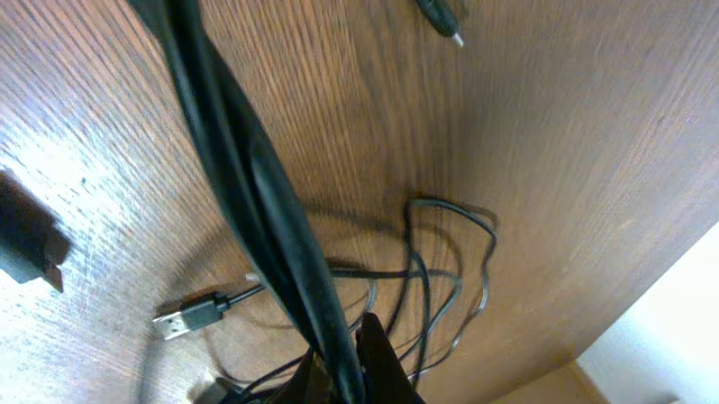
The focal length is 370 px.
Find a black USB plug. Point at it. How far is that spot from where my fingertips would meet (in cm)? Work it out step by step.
Where the fingertips would meet: at (356, 331), depth ≈ 9.5 cm
Black USB plug: at (200, 312), depth ≈ 18.6 cm
Forward = object depth − fingertip depth = 18.6 − 9.5 = 9.1 cm
Right of the fingertips ≈ -8.1 cm
Down from the fingertips ≈ 2.3 cm
Total distance = √(forward² + right² + down²) = √(9.1² + (-8.1)² + 2.3²) = 12.4 cm
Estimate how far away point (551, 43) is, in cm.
15.0
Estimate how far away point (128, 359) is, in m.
0.197
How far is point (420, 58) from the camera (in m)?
0.133
